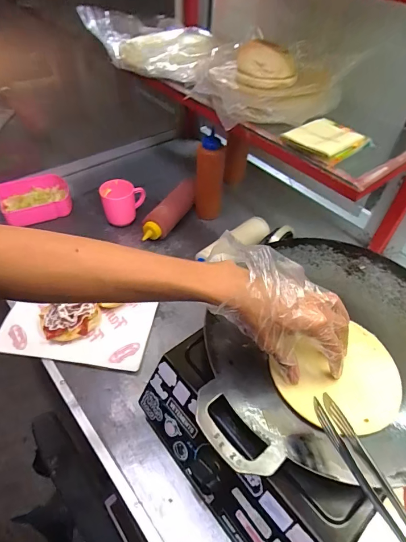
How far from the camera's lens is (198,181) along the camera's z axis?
0.769 metres

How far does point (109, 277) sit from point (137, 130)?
1.446 metres

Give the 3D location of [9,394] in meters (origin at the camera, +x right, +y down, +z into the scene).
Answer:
(-0.840, 0.538, 1.501)

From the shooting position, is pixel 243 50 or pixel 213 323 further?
pixel 243 50

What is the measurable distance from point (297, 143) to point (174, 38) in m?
0.494

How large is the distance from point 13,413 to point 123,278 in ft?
4.936

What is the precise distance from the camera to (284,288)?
0.344 metres

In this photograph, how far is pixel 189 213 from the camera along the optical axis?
0.823 metres

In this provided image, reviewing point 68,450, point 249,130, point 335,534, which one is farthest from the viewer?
point 68,450

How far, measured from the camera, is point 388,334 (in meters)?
0.458

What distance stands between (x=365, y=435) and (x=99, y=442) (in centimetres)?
35.2

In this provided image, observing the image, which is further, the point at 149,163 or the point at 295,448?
the point at 149,163

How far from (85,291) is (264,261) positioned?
0.173 meters

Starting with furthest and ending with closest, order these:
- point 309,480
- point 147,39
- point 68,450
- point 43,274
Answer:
point 68,450
point 147,39
point 309,480
point 43,274

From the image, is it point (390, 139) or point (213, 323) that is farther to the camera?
point (390, 139)

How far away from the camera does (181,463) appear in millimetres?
444

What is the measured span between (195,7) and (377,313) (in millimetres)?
795

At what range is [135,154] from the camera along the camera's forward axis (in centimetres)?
100.9

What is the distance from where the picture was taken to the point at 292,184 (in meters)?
0.912

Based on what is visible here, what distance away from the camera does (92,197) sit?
0.875m

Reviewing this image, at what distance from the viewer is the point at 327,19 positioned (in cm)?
63.9

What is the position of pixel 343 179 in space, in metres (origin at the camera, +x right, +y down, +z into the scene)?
(0.199, -0.130, 0.488)

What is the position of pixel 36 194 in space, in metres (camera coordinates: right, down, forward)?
(-0.402, -0.185, 0.834)
